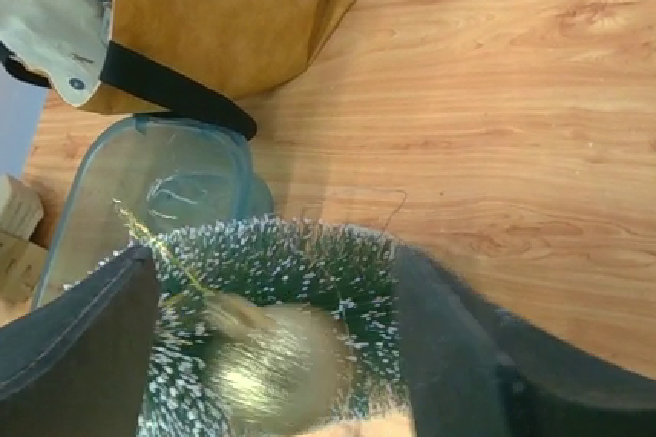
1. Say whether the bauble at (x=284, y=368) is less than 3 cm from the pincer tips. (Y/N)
N
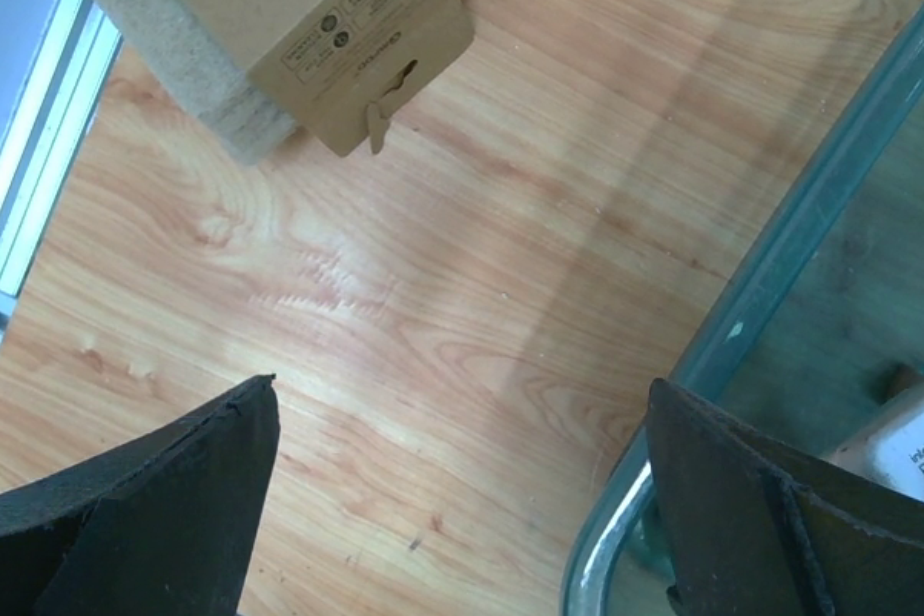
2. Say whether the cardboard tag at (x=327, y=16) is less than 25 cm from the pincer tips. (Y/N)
Y
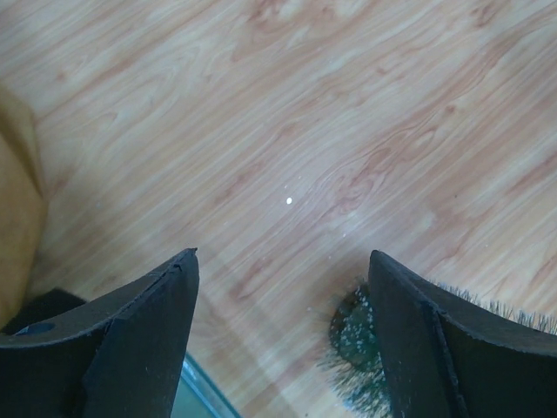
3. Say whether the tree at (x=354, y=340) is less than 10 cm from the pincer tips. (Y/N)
N
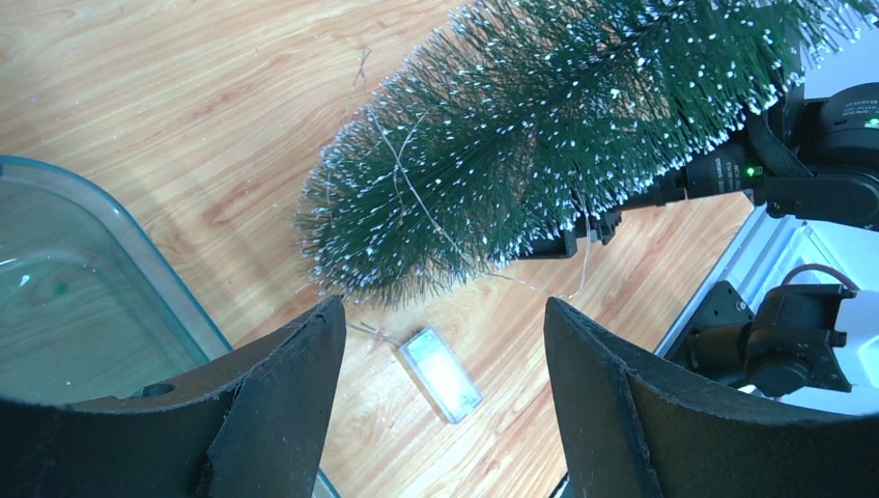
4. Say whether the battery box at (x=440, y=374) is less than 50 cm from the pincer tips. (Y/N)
Y
